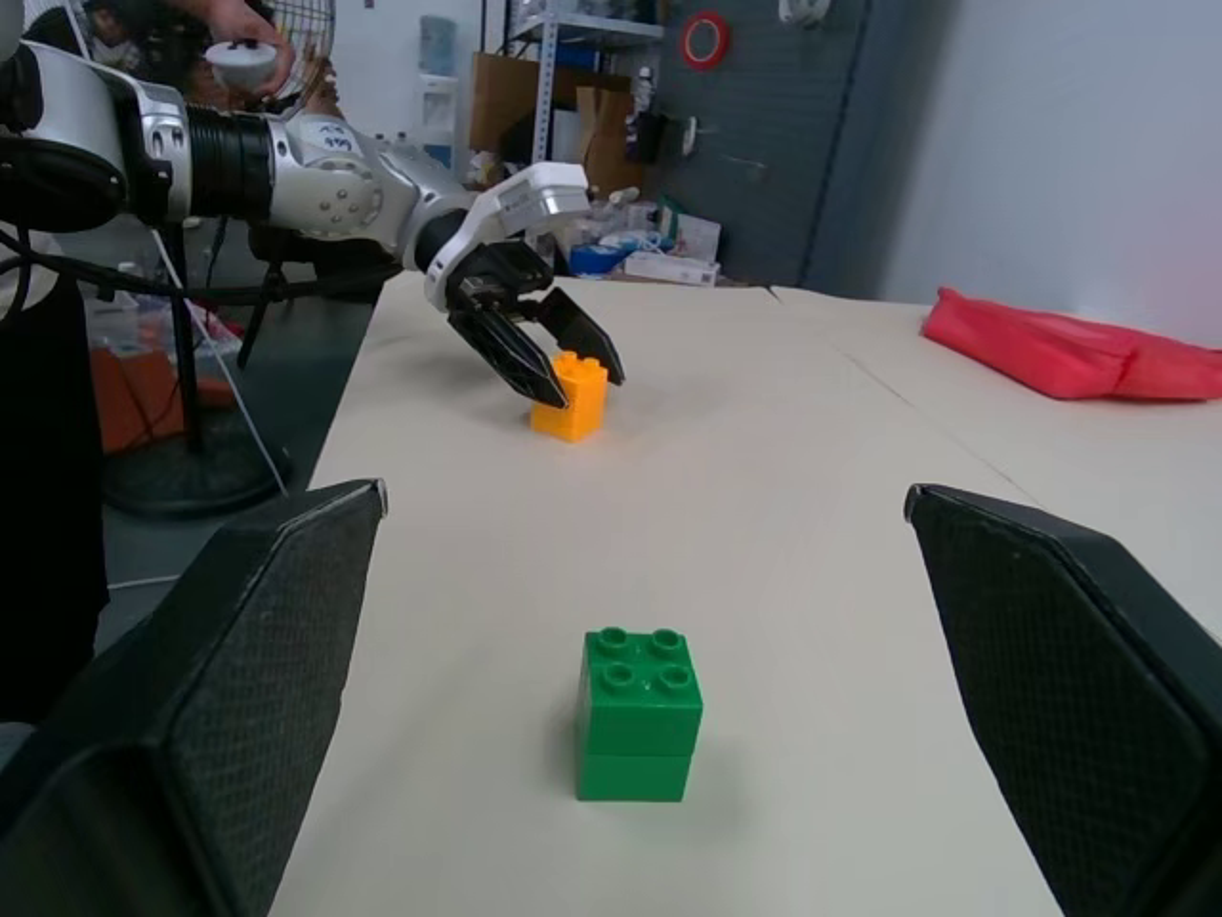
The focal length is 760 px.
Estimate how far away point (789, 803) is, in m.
0.217
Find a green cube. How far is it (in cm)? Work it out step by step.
Location: (642, 715)
Endpoints: (638, 801), (642, 633)
Size in pixels = √((642 - 638)² + (801 - 633)²) = 168 px
Physical size ≈ 4.6 cm
Depth = focal length · physical size / size in pixels = 760 · 4.6 / 168 = 20.8 cm
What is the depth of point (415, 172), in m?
0.443
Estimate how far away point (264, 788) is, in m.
0.064
